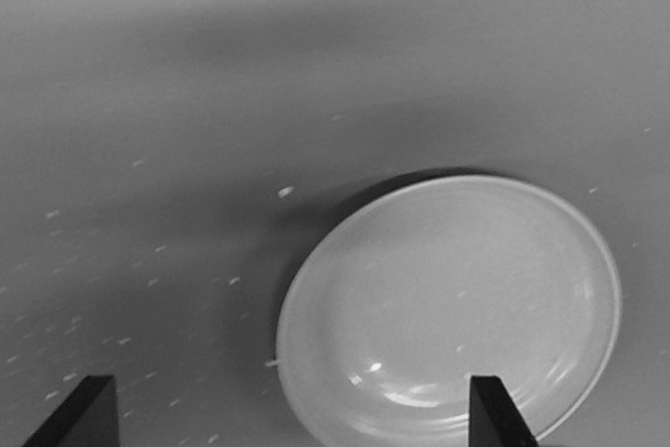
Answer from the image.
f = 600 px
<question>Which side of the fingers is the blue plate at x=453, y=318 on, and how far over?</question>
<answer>Right by 82 millimetres.</answer>
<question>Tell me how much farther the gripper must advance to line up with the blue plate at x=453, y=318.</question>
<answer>190 millimetres.</answer>
